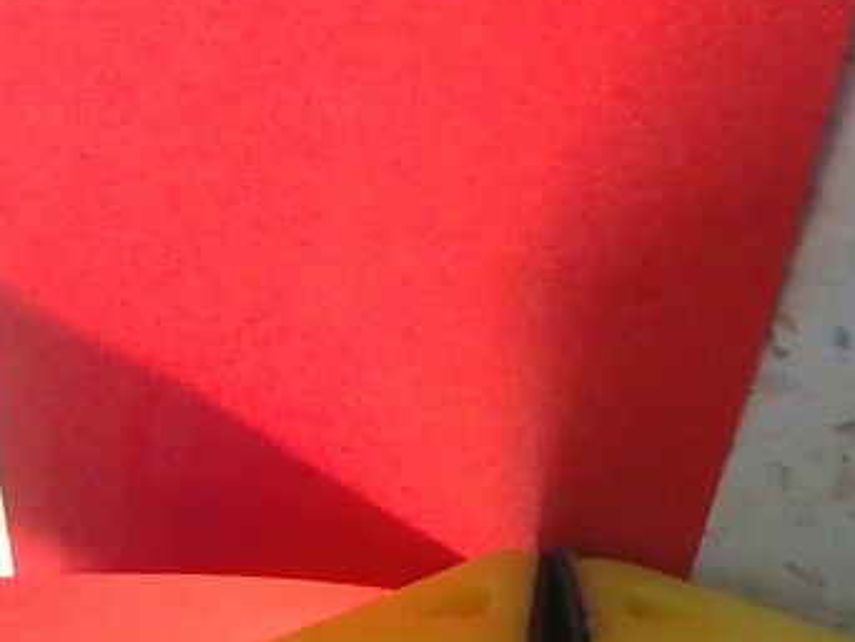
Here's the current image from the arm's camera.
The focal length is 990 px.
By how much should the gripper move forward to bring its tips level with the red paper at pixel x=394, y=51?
The forward distance from the fingertips along the gripper's axis to the red paper at pixel x=394, y=51 is 1.7 centimeters.
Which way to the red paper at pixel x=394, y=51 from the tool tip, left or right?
Compared with the jaws, the red paper at pixel x=394, y=51 is off to the left.
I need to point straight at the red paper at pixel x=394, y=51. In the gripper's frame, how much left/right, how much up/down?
The in-plane displacement from the gripper axis to the red paper at pixel x=394, y=51 amounts to 1.5 centimeters to the left and 4.8 centimeters up.
